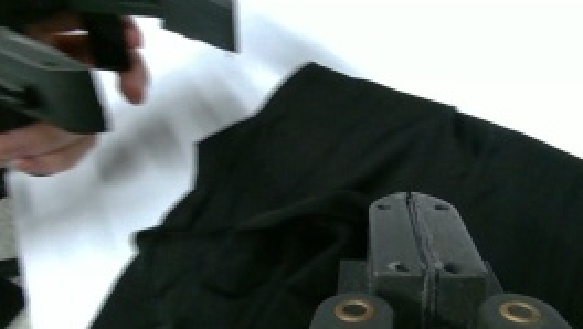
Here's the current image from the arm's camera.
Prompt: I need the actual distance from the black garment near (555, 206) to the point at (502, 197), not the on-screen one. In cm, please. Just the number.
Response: 1.8

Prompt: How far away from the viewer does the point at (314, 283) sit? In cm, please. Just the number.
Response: 17.9

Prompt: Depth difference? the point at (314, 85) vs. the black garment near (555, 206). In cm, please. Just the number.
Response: 9.6

